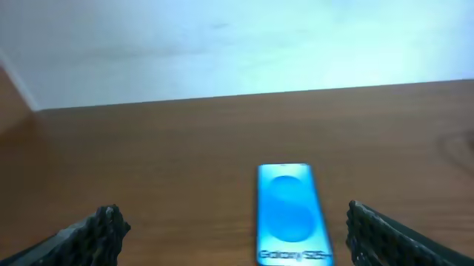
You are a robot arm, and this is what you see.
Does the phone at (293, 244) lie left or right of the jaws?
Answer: Right.
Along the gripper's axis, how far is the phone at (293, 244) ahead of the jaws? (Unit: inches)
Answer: About 4.1 inches.
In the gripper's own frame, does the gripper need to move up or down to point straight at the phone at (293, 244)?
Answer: Down.
